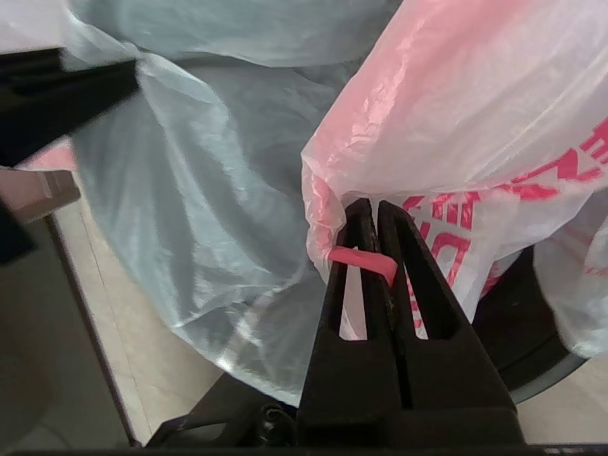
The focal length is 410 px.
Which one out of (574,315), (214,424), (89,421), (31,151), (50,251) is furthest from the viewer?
(89,421)

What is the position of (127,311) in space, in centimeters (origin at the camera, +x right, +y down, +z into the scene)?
(-32.2, 15.3, 78.1)

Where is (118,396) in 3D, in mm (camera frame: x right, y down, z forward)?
(-417, 381, 959)

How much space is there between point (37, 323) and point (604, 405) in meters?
0.93

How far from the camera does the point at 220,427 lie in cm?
42.2

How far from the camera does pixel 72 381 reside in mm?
916

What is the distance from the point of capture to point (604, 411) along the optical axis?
18.05 inches

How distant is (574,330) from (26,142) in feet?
0.80

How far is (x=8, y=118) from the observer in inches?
7.05

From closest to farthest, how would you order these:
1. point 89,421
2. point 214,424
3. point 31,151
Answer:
point 31,151 → point 214,424 → point 89,421

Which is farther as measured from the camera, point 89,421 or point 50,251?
point 89,421

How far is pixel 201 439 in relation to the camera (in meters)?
0.43

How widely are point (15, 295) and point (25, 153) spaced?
2.256 ft

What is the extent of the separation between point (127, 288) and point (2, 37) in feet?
1.83

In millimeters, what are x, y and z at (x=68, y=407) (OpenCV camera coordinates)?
(-520, 399, 950)

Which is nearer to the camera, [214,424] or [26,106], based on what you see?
[26,106]

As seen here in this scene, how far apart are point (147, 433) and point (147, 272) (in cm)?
97.4

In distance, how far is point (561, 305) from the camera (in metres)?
0.16

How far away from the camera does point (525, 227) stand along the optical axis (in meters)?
0.14

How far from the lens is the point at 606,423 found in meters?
0.47

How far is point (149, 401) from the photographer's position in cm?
91.5

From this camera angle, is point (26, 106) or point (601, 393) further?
point (601, 393)

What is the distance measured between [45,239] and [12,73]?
25.59 inches
